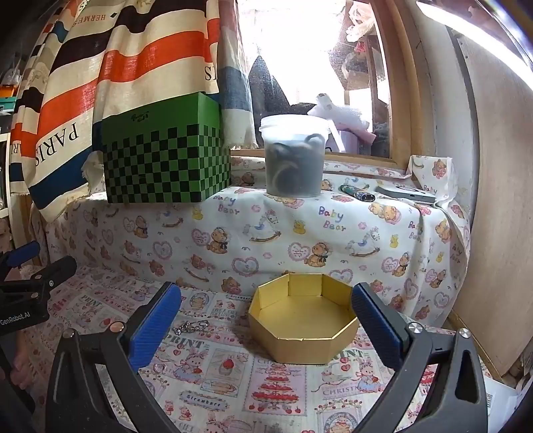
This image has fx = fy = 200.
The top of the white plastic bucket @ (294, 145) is 0.243 meters above the work surface.
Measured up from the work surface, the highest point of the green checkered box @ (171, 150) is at 0.264 meters.
